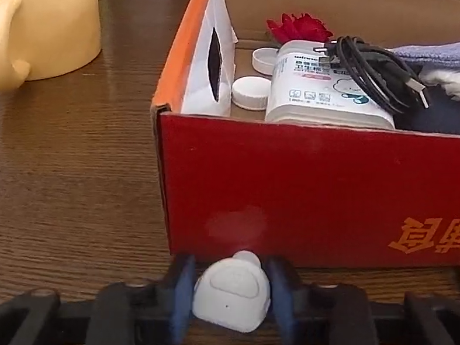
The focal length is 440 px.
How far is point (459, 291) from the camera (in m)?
0.165
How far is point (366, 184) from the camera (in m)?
0.140
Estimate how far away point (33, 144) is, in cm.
24.1
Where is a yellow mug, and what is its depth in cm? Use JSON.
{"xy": [38, 27], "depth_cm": 27.9}
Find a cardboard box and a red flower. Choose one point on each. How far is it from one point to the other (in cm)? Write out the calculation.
Cardboard box: pixel (318, 196), depth ≈ 14.5 cm
Red flower: pixel (295, 27), depth ≈ 30.0 cm
Difference across the image ≈ 10.7 cm
Depth difference = 30.0 - 14.5 = 15.5 cm
Total distance = sqrt(difference across the image^2 + depth difference^2) = sqrt(10.7^2 + 15.5^2) = 18.8 cm
